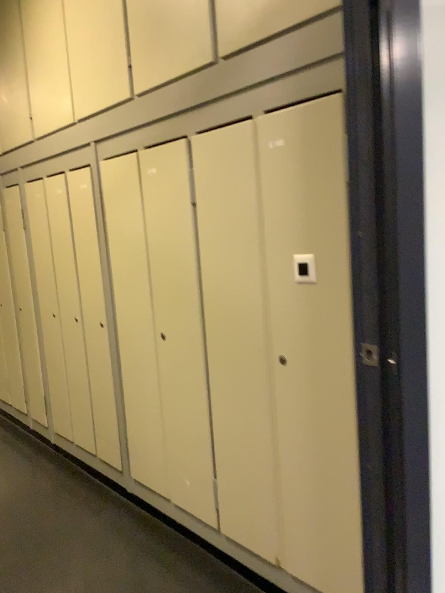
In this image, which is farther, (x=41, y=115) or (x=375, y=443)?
(x=41, y=115)

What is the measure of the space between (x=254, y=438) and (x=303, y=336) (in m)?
0.49

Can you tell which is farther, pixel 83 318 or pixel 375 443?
pixel 83 318

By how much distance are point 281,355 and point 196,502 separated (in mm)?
939

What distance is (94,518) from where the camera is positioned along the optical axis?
2.87 metres

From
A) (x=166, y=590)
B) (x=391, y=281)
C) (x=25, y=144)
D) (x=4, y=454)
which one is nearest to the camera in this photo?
(x=391, y=281)

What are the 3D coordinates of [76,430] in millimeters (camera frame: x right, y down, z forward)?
(-886, 811, 3426)

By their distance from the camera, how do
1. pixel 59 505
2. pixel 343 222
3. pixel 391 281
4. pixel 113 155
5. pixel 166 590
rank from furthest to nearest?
pixel 59 505
pixel 113 155
pixel 166 590
pixel 343 222
pixel 391 281

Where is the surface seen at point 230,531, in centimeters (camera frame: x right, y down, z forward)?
(3, 94, 227)

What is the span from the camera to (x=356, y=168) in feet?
4.50

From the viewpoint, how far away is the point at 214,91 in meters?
2.00

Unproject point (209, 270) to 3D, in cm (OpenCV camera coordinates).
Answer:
(-5, -10, 215)

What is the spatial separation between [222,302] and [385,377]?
2.78 ft

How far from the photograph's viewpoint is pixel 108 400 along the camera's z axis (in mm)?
2998

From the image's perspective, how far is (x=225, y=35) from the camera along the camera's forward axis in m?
1.91

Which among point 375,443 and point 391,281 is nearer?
point 391,281

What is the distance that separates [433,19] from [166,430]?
6.26ft

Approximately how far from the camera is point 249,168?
6.22 feet

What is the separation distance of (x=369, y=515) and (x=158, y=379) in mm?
1296

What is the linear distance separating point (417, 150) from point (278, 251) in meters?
0.68

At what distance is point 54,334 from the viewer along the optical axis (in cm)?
350

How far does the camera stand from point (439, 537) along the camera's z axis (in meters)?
1.52

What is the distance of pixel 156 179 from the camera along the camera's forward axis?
2.36 meters
